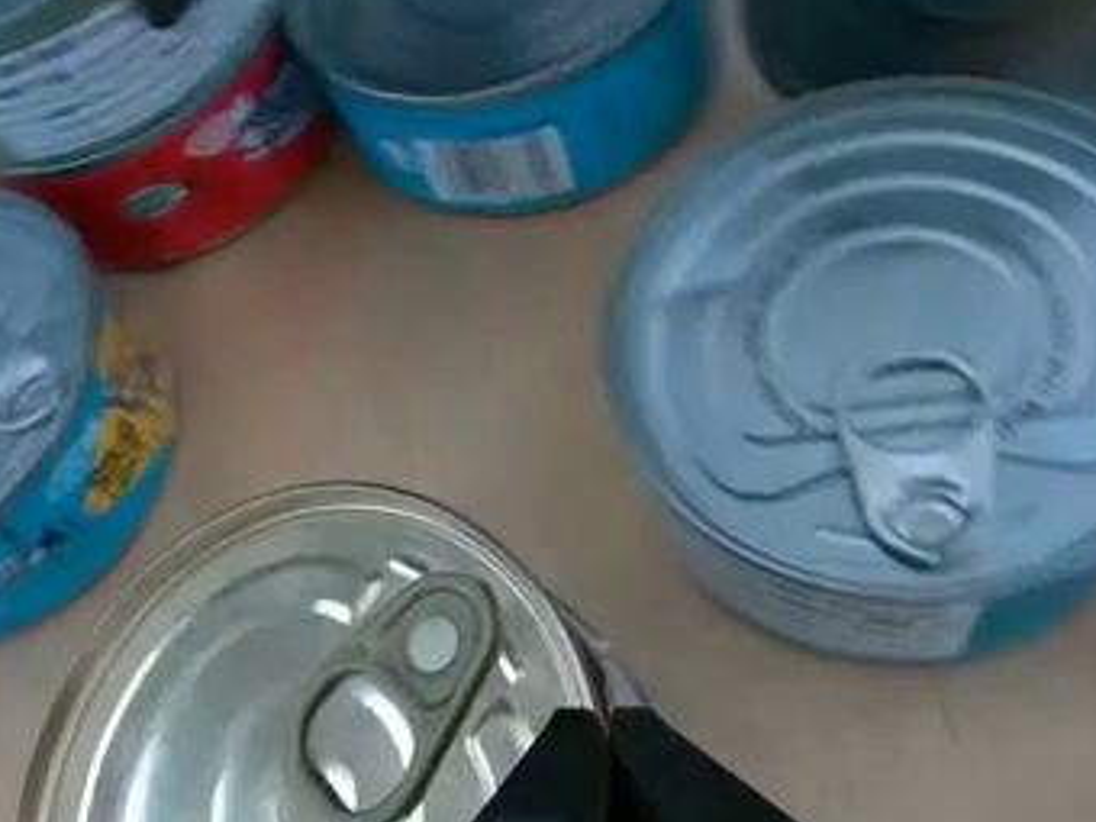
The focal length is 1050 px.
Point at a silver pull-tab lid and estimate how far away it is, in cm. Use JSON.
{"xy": [926, 485], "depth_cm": 13.9}
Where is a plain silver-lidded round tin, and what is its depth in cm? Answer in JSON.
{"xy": [926, 330], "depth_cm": 14.8}
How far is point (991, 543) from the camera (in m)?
0.135
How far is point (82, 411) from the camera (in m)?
0.185
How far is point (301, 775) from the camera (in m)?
0.133
